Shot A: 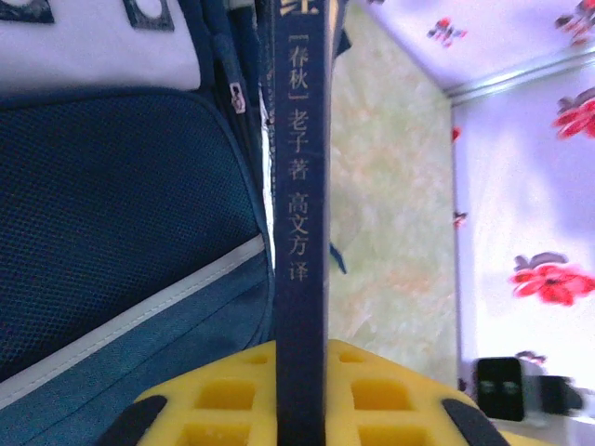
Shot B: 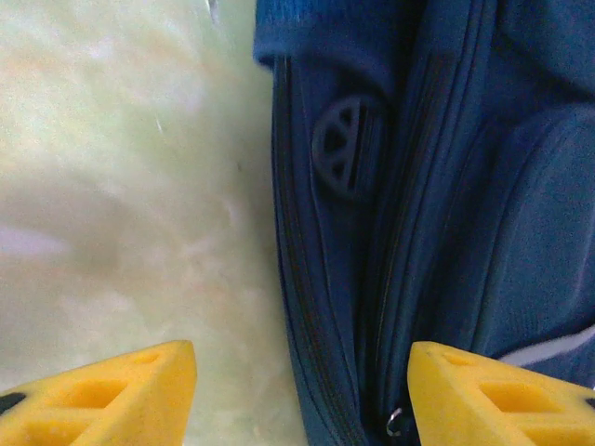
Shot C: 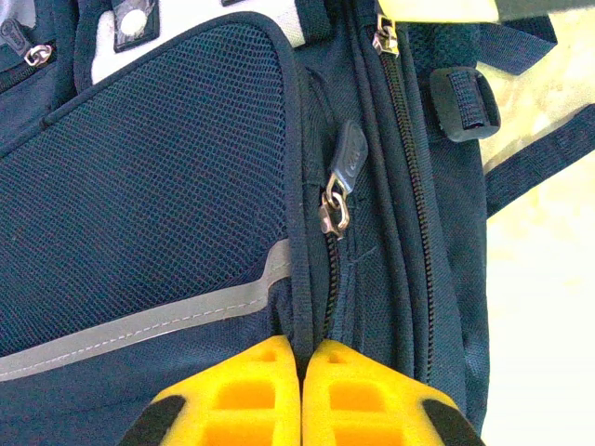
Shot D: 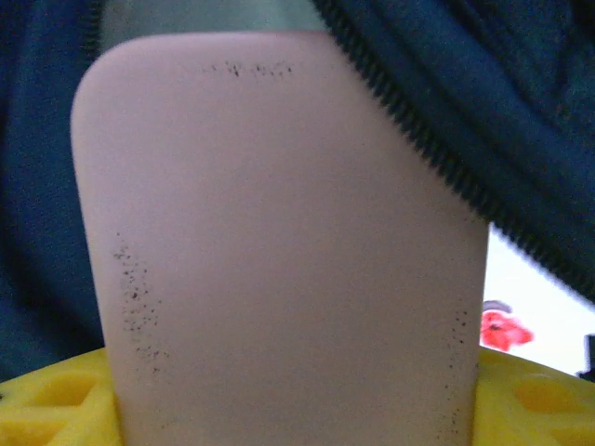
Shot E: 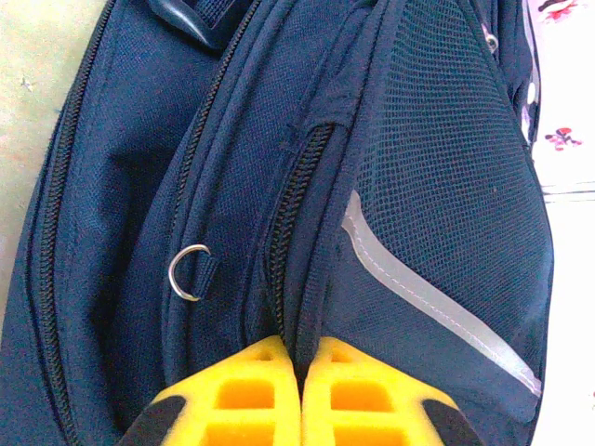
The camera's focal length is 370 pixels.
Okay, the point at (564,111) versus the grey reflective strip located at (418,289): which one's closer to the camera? The grey reflective strip located at (418,289).
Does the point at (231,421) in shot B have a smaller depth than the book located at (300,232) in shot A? No.
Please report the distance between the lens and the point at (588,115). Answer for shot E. 0.515 m.
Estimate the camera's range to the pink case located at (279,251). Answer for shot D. 0.058 m.
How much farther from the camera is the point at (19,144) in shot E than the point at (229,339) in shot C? 0.023 m.
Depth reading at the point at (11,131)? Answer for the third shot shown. 0.187 m.
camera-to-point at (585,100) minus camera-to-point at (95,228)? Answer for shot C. 0.099 m.
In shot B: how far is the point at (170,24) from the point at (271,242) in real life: 0.080 m.
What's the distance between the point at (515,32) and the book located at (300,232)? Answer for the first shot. 0.672 m.
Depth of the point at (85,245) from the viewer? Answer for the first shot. 0.159 m.
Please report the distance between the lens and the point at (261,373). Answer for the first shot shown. 0.072 m.
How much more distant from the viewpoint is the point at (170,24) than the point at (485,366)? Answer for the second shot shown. 0.030 m.
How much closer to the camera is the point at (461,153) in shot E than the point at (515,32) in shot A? 0.434 m.
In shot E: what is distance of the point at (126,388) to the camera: 0.124 m.
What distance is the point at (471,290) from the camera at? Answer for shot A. 0.669 m.
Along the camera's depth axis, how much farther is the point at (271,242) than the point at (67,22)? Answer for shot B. 0.052 m.
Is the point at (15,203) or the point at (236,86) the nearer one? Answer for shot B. The point at (15,203).
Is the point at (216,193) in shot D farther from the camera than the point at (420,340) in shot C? No.
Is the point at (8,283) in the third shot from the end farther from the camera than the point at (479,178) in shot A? No.
